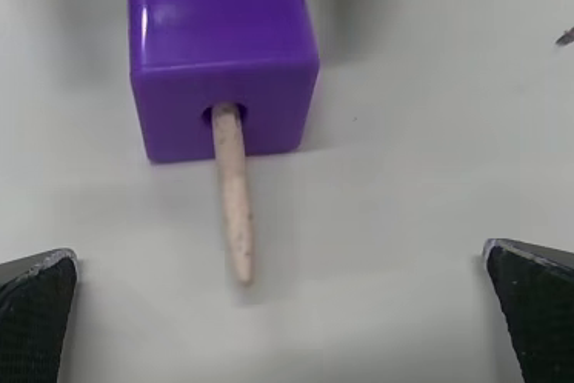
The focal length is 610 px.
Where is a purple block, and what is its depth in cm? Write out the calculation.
Position in the image: (219, 19)
Opposite edges: (129, 50), (313, 38)
Size in the image = √((313 − 129)² + (50 − 38)²) = 184 px
Physical size ≈ 2.8 cm
Distance from the camera = focal length × physical size / size in the image = 610 × 2.8 / 184 = 9.3 cm
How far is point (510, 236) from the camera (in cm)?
10.6
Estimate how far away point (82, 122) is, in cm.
11.2
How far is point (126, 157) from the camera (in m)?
0.110
